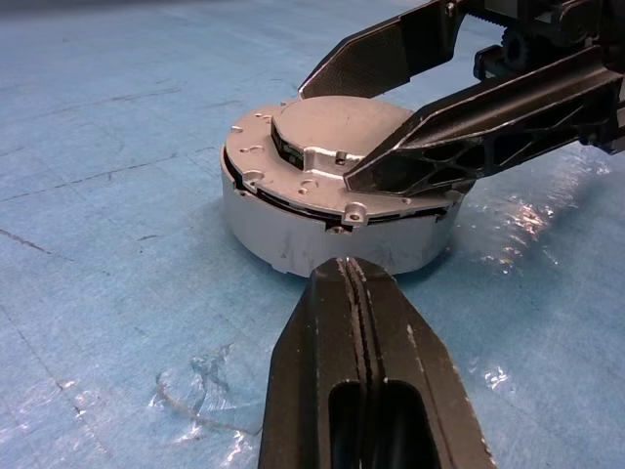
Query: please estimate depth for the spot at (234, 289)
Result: Somewhere near 5.4 inches.
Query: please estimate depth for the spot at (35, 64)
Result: Somewhere near 11.7 inches.
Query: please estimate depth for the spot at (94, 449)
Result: Somewhere near 3.7 inches.
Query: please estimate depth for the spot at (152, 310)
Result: Somewhere near 5.0 inches.
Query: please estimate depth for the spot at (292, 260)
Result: Somewhere near 4.9 inches.
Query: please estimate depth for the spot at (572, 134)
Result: Somewhere near 4.4 inches.
